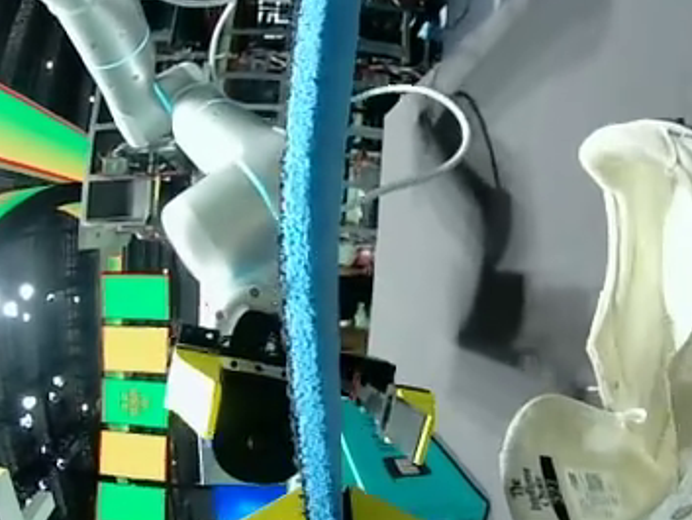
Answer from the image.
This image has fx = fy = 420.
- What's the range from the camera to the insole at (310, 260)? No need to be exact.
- Roughly 6 cm.
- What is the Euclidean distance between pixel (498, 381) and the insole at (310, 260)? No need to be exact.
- Roughly 43 cm.
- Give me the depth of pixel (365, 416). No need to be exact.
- Roughly 63 cm.
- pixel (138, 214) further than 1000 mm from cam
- Yes.
